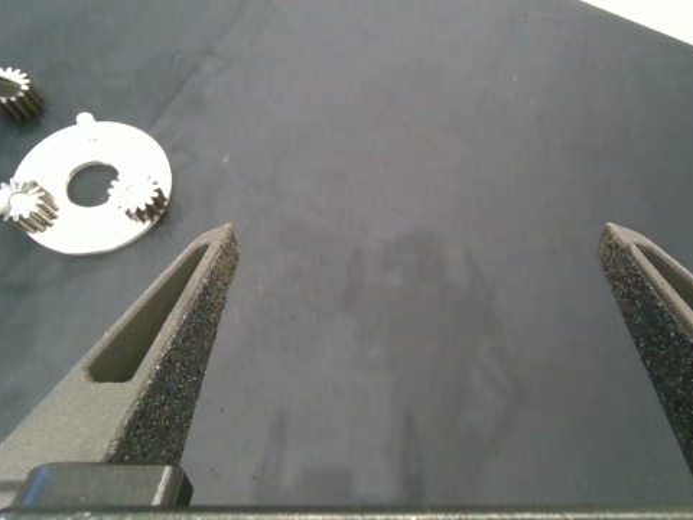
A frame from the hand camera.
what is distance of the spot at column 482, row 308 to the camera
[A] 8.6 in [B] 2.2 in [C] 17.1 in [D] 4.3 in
[C] 17.1 in
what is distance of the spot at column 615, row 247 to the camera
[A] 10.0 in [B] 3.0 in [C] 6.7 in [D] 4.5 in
[D] 4.5 in
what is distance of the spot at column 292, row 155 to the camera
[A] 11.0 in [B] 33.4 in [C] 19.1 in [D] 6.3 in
[C] 19.1 in
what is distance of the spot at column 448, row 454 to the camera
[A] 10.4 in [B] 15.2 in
[B] 15.2 in
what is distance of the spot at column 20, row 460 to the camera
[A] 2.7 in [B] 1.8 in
[A] 2.7 in
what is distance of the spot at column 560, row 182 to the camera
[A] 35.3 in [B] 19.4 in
[B] 19.4 in
